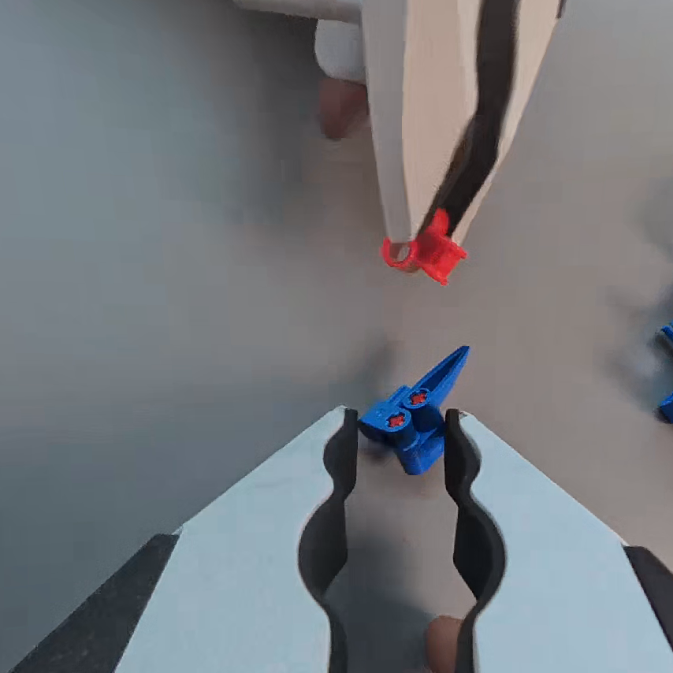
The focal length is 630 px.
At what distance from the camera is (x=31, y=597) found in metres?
0.138

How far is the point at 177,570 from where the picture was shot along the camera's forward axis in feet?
0.284

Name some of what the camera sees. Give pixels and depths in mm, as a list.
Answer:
- red connector [425,251]: 138 mm

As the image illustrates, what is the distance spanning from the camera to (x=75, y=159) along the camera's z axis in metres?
0.184

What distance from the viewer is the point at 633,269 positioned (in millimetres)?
191

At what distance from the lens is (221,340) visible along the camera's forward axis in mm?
168

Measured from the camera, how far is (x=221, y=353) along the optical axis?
6.55 inches

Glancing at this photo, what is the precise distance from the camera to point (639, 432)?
0.554 feet
